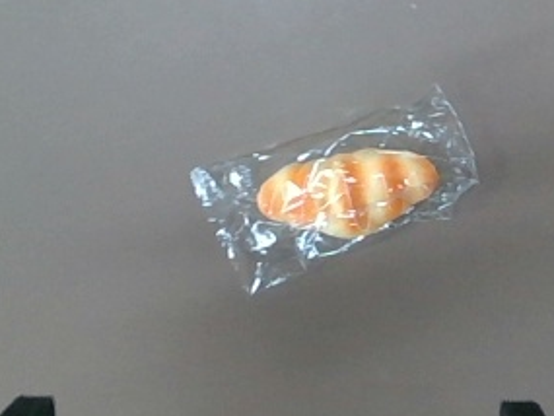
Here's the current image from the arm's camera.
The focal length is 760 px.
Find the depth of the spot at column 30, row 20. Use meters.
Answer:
0.552
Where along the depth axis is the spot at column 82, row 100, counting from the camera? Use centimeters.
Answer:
56.3
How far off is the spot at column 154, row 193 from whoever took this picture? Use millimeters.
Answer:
574
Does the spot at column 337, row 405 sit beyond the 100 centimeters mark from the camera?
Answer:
No
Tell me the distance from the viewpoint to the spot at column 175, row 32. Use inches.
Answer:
21.5
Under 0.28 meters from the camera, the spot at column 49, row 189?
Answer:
No
